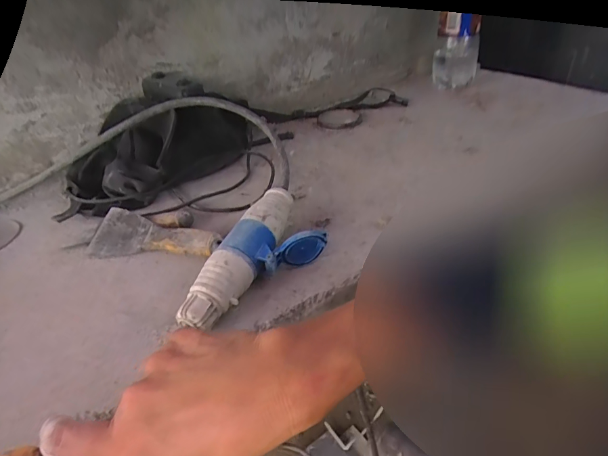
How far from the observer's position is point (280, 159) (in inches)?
20.16

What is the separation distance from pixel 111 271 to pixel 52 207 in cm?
23.7

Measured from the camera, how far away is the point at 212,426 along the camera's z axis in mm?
219

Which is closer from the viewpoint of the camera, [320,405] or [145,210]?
[320,405]

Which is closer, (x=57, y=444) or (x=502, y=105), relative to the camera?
(x=57, y=444)

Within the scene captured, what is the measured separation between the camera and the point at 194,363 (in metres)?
0.239

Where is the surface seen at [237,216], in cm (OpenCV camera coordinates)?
(-9.0, -1.6, 51.6)

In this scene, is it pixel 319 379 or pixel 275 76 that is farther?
pixel 275 76

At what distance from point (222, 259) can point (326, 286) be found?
108 millimetres

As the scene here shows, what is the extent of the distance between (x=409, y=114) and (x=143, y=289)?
57.4 cm

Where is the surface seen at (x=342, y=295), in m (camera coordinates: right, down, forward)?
(0.040, 0.069, 0.388)

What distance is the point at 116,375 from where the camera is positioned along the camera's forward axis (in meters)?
0.326

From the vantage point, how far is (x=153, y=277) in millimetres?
425

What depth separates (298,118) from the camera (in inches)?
31.60

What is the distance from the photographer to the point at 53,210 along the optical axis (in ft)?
1.902

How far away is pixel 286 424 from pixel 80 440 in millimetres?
119

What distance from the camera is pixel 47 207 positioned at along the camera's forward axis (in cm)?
59.0

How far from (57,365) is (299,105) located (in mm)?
658

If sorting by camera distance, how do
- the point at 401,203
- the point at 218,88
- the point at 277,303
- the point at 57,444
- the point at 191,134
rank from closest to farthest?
1. the point at 57,444
2. the point at 277,303
3. the point at 401,203
4. the point at 191,134
5. the point at 218,88

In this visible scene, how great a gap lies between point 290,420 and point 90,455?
0.117m

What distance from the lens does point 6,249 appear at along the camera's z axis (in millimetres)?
510

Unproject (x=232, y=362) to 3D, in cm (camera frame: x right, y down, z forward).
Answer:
(-4.4, 8.3, 23.4)

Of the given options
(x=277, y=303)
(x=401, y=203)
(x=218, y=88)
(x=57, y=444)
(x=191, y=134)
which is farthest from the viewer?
(x=218, y=88)
